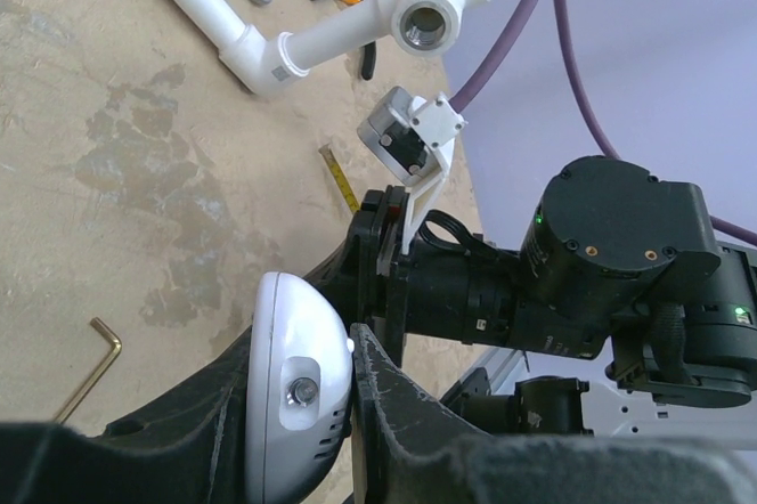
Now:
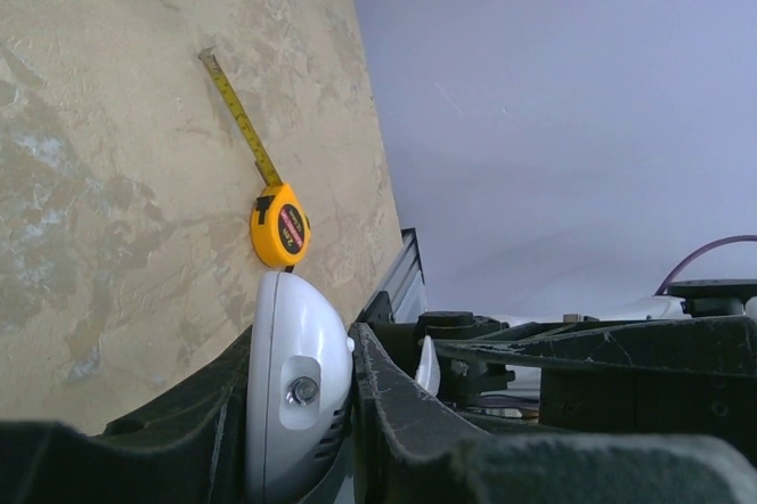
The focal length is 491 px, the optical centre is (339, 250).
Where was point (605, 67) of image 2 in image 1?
[705, 154]
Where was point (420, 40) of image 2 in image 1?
[515, 139]
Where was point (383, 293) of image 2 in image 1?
[481, 369]
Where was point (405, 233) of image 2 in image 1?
hidden
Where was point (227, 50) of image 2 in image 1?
[341, 147]
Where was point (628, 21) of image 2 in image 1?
[724, 110]
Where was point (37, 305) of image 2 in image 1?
[195, 311]
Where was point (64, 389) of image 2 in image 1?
hidden
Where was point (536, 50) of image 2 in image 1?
[629, 142]
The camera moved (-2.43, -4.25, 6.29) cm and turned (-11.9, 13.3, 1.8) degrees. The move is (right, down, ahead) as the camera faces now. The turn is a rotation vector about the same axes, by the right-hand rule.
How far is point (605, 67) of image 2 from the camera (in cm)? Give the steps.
Same point in image 1: (705, 154)
Lens distortion: small
Corrected for the turn = (705, 154) rotated by (11.9, -13.3, -1.8) degrees = (563, 53)
Disparity in x = 563 - 605 = -42 px
Pixels from centre = 563 - 339 = 224 px
Depth = (focal length * move right - pixels from centre * move ahead) / disparity = (491 * (-2.43) - 224 * 6.29) / (-42) = (-1193.13 - 1408.96) / (-42) = -2602.09 / (-42) = 62.0 cm
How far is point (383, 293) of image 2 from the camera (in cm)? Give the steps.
Same point in image 1: (481, 369)
Lens distortion: small
Corrected for the turn = (481, 369) rotated by (11.9, -13.3, -1.8) degrees = (363, 259)
Disparity in y = 259 - 293 = -34 px
Pixels from centre = 259 - 250 = 9 px
Depth = (focal length * move down - pixels from centre * move ahead) / disparity = (491 * (-4.25) - 9 * 6.29) / (-34) = (-2086.75 - 56.61) / (-34) = -2143.36 / (-34) = 63.0 cm
